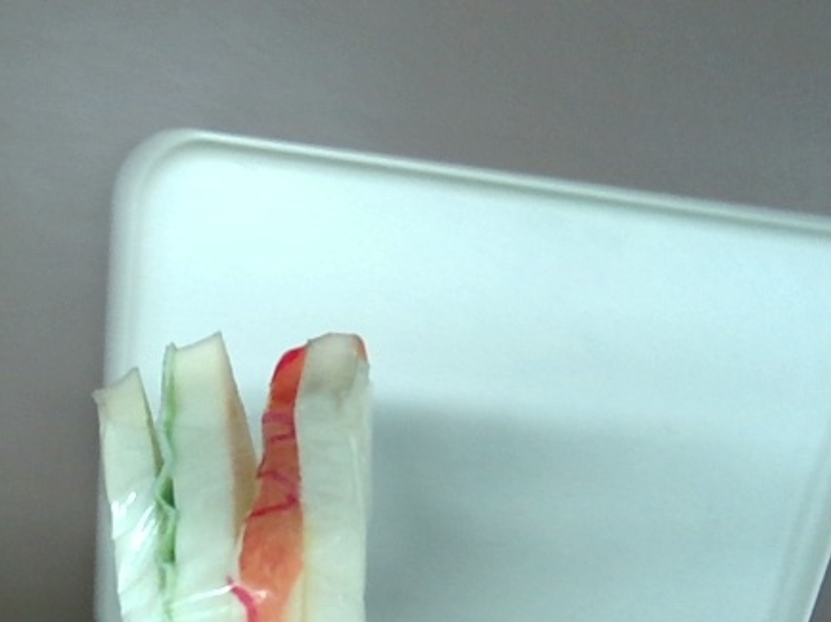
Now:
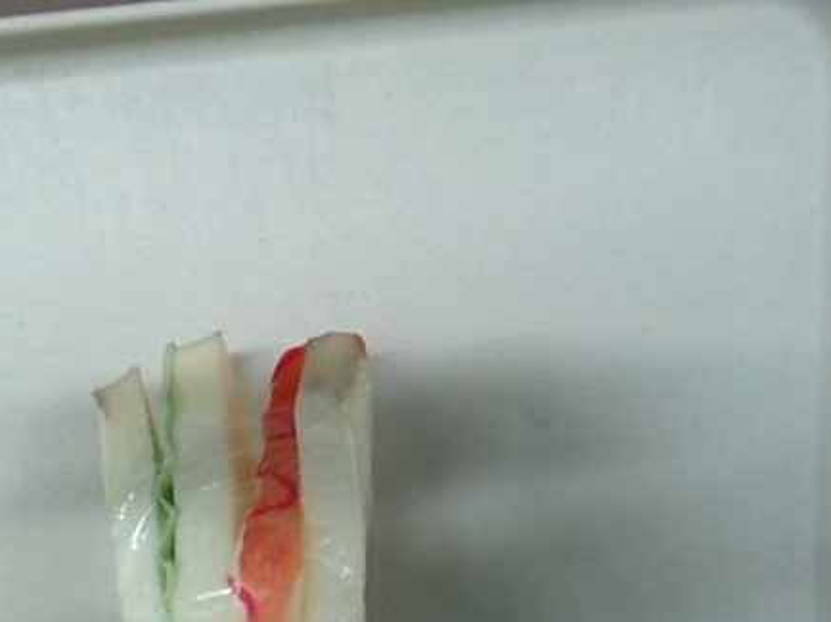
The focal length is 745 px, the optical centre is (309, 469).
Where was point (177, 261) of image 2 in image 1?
[523, 300]
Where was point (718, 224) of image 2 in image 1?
[798, 353]
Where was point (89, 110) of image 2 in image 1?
[508, 215]
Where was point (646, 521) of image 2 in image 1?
[712, 498]
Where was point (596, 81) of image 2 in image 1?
[758, 264]
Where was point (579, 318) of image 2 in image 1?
[712, 382]
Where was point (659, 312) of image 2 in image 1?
[753, 390]
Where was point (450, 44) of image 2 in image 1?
[692, 229]
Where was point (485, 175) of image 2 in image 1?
[688, 297]
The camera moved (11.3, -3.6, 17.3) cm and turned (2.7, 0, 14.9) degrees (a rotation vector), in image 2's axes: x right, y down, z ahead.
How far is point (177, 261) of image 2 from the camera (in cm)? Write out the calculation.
In image 1: (523, 300)
Lens distortion: small
Without the rotation = (523, 300) rotated by (-2.7, 0, -14.9) degrees = (475, 288)
Shift in x = 475 − 177 = 298 px
Pixels from centre = 475 − 309 = 166 px
Depth = (focal length × move right − pixels from centre × move ahead) ÷ shift = (745 × 11.3 − 166 × 17.3) ÷ 298 = (8418.5 − 2871.8) ÷ 298 = 5546.7 ÷ 298 = 18.6 cm
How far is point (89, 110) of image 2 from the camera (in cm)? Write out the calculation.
In image 1: (508, 215)
Lens distortion: small
Without the rotation = (508, 215) rotated by (-2.7, 0, -14.9) degrees = (438, 212)
Shift in x = 438 − 89 = 349 px
Pixels from centre = 438 − 309 = 129 px
Depth = (focal length × move right − pixels from centre × move ahead) ÷ shift = (745 × 11.3 − 129 × 17.3) ÷ 349 = (8418.5 − 2231.7) ÷ 349 = 6186.8 ÷ 349 = 17.7 cm
